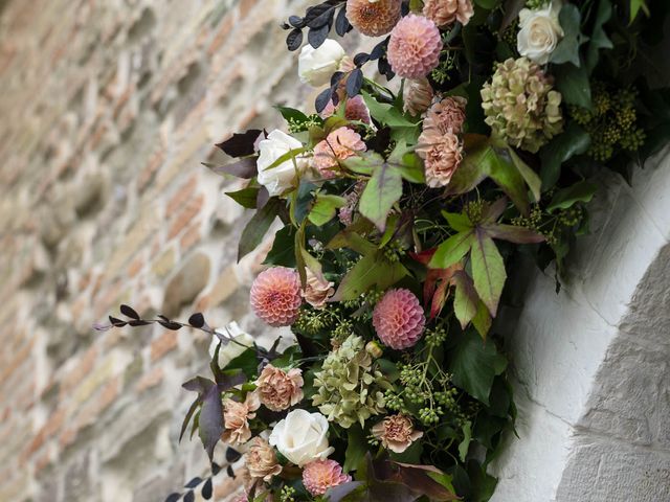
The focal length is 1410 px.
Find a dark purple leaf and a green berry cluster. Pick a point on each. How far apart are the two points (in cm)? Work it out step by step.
Dark purple leaf: pixel (210, 419), depth ≈ 154.5 cm
Green berry cluster: pixel (610, 121), depth ≈ 136.1 cm
Gap across the image ≈ 50.8 cm
Depth gap = 154.5 - 136.1 = 18.4 cm
Distance = √(gap across the image² + depth gap²) = √(50.8² + 18.4²) = 54.0 cm
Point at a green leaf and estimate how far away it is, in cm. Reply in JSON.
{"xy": [487, 270], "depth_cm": 134.4}
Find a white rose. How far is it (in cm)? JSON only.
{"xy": [284, 168], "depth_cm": 149.2}
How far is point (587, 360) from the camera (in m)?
1.422
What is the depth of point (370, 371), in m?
1.472
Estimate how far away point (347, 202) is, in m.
1.493
